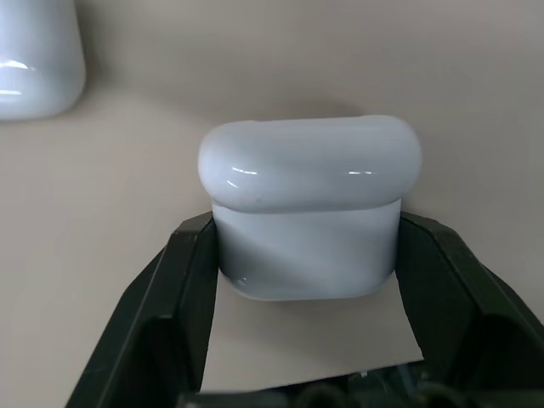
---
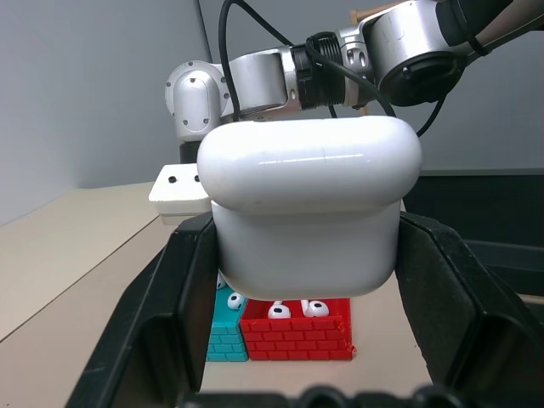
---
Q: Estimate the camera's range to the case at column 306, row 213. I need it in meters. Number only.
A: 0.081
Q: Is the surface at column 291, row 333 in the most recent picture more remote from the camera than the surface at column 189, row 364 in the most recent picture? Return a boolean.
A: true
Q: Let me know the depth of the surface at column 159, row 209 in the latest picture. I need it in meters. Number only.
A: 0.225
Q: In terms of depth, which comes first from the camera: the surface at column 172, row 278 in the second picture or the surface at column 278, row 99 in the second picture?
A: surface at column 172, row 278 in the second picture
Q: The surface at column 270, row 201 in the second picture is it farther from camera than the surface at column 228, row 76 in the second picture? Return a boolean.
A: false
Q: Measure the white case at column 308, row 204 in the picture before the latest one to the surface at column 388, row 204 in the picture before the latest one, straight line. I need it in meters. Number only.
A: 0.020
